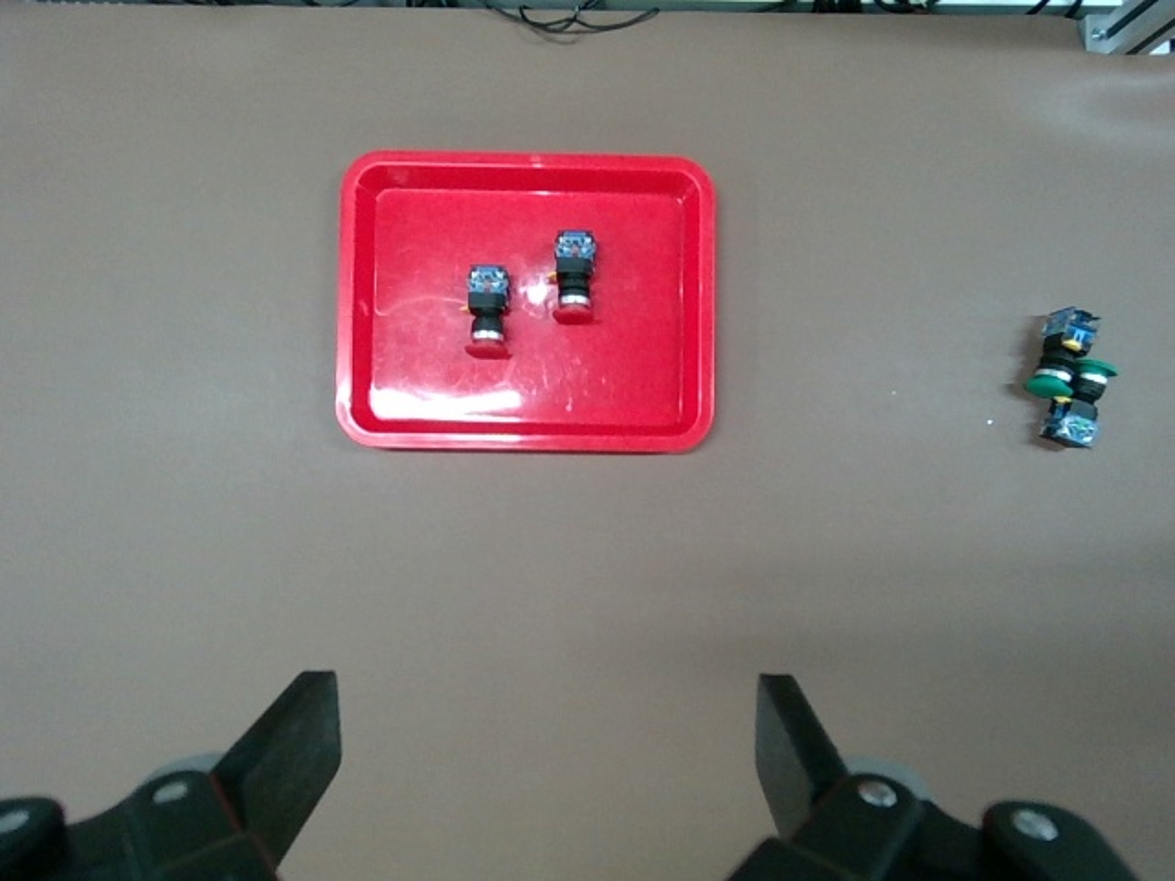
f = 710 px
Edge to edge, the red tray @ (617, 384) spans 0.330 m.
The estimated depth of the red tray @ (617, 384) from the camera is 0.658 m.
